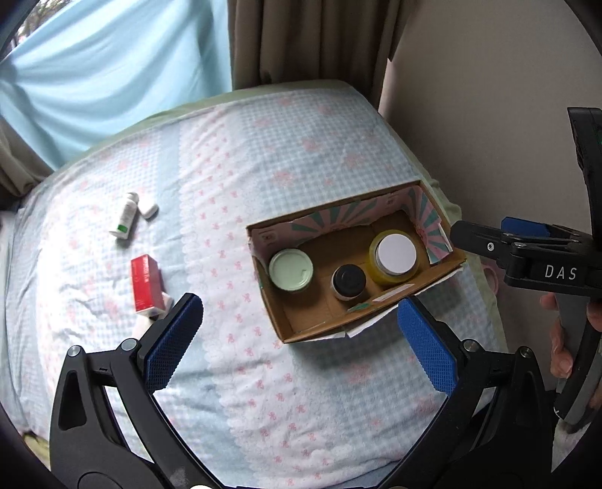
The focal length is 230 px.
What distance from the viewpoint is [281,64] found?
0.651 meters

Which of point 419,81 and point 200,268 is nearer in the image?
point 200,268

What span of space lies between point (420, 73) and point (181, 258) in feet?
2.838

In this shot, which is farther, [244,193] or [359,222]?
[244,193]

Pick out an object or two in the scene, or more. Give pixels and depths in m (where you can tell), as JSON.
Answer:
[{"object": "white bottle", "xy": [126, 220], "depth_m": 0.404}, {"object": "open cardboard box", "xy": [444, 263]}, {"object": "small white case", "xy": [149, 210], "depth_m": 0.432}, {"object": "red carton", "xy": [146, 284], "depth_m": 0.326}]

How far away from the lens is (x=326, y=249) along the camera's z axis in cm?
42.2

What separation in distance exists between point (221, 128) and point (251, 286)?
43.1 cm

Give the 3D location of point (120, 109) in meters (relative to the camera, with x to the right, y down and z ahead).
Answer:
(-0.781, -0.519, 0.665)

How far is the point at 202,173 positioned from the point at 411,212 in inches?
18.25

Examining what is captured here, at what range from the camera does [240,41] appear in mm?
531

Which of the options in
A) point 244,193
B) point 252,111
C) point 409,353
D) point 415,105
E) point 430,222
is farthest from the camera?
point 415,105

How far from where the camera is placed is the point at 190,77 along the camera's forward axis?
0.725 meters

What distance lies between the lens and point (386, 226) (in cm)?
43.9

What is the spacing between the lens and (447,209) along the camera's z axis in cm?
47.5

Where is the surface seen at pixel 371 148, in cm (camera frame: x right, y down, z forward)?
(17.5, -20.6, 54.4)

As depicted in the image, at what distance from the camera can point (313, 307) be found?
37.6 cm

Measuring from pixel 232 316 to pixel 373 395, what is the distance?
27.8 cm

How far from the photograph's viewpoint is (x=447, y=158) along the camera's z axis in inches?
24.19
